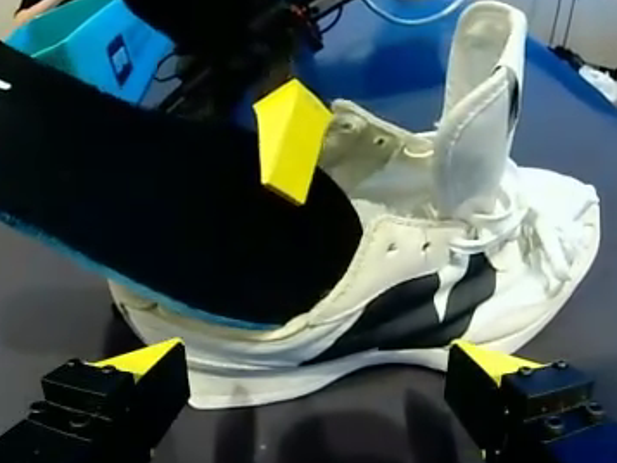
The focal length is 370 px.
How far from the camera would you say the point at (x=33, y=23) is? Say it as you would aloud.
Forty-seven centimetres

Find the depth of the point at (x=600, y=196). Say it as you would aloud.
Twenty-six centimetres

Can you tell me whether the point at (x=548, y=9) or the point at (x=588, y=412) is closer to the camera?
The point at (x=588, y=412)

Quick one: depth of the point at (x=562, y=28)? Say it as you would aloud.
One hundred seventy-one centimetres

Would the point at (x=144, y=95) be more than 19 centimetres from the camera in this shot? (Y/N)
Y

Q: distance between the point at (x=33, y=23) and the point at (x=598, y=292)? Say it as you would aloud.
Ninety-two centimetres

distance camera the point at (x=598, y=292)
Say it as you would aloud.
Twenty centimetres

